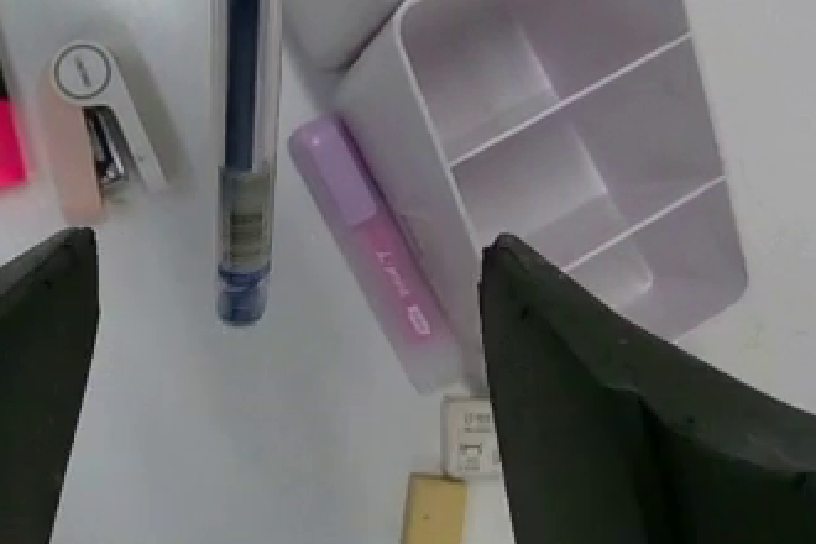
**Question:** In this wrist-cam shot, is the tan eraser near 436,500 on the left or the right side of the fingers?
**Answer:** Right

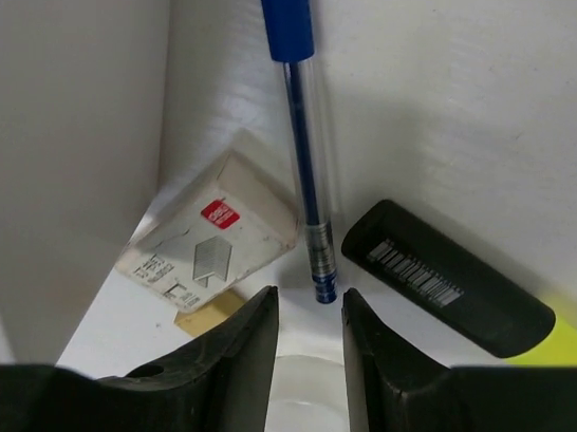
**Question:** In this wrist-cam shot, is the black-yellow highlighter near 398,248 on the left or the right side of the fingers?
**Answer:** Right

